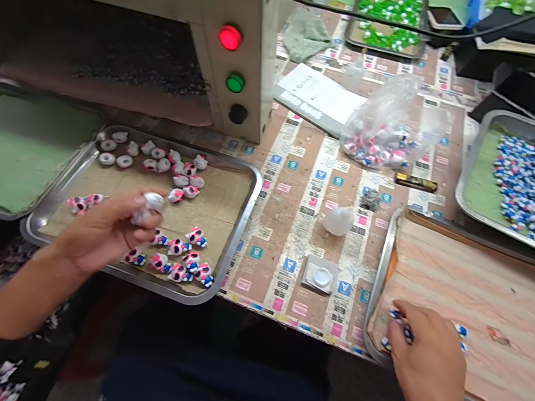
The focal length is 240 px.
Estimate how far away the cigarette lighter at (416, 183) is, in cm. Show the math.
Endpoints: (395, 177), (438, 188)
Real size ≈ 8.7 cm
Size in pixels = √((438 − 395)² + (188 − 177)²) = 44 px
Distance from the camera = focal length × real size ÷ size in pixels = 240 × 8.7 ÷ 44 = 47.5 cm
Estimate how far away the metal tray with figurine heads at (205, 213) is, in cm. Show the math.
Endpoints: (34, 208), (222, 284)
Real size ≈ 36.4 cm
Size in pixels = √((222 − 34)² + (284 − 208)²) = 203 px
Distance from the camera = focal length × real size ÷ size in pixels = 240 × 36.4 ÷ 203 = 43.0 cm
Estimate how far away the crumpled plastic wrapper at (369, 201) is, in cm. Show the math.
Endpoints: (375, 189), (367, 209)
Real size ≈ 3.9 cm
Size in pixels = √((375 − 367)² + (209 − 189)²) = 22 px
Distance from the camera = focal length × real size ÷ size in pixels = 240 × 3.9 ÷ 22 = 42.5 cm
